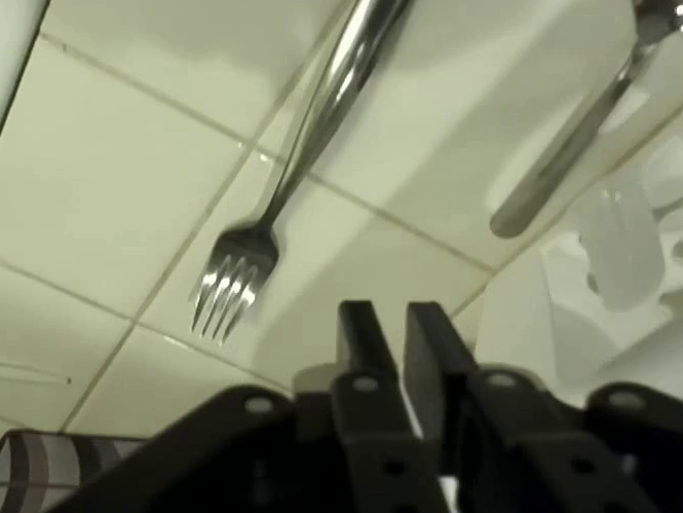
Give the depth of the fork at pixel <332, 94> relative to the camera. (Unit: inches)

Approximately 10in.

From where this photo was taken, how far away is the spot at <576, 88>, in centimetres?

Approximately 25cm.

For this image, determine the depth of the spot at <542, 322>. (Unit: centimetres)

Approximately 27cm.

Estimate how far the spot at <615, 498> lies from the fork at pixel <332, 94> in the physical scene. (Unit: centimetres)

Approximately 18cm.

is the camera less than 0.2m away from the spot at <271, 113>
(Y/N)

N.

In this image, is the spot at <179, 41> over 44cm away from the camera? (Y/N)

N.

